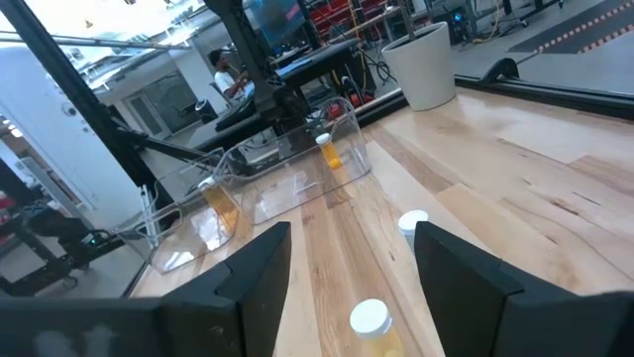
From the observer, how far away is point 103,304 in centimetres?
3.7

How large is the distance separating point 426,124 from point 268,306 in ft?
1.975

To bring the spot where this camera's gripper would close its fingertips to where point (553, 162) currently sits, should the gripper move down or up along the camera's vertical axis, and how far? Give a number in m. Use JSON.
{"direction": "up", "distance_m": 0.039}

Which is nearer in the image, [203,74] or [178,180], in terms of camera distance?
[178,180]

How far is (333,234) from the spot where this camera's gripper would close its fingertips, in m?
0.339

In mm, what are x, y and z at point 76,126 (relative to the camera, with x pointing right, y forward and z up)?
(-2640, 3459, 572)

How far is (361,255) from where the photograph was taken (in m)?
0.382

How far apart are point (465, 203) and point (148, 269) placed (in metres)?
0.572

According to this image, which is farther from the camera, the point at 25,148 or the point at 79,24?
the point at 79,24

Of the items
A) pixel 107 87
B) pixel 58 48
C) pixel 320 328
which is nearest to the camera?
pixel 320 328

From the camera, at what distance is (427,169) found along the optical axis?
1.584 ft

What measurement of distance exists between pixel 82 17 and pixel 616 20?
18.035ft

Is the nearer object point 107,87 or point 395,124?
point 395,124

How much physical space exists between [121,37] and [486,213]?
5.034m

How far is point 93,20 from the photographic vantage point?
3937 millimetres

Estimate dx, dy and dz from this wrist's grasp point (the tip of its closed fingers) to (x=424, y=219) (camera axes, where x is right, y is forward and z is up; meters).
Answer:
(0.081, 0.172, -0.017)

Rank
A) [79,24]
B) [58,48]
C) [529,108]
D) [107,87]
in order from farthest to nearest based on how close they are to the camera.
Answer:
[107,87] > [79,24] > [58,48] > [529,108]

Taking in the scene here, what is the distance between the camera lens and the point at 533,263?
0.904 ft

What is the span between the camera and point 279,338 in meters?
0.328

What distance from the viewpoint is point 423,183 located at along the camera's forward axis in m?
0.453

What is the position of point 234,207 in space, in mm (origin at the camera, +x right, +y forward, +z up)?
(-162, 609, -54)

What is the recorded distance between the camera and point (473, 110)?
0.590 metres

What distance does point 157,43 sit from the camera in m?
4.322

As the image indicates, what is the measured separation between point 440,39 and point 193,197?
1.798 ft

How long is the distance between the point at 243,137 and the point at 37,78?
344.7 centimetres

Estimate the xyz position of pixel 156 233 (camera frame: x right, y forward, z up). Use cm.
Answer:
(-30.4, 59.3, -10.1)

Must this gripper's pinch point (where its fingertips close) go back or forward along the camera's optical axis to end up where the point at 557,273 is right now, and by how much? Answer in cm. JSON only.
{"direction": "forward", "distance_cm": 15.1}
